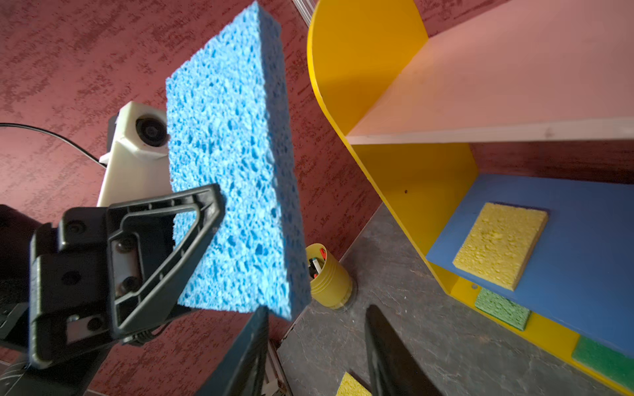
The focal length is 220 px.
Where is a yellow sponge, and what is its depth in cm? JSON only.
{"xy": [500, 241], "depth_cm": 32.9}
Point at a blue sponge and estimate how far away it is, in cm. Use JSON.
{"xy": [228, 101], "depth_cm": 10.3}
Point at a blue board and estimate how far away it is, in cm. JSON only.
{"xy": [575, 285], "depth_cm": 26.2}
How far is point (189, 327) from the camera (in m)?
0.603
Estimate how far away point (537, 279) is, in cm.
28.8
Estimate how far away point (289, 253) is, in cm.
8.6
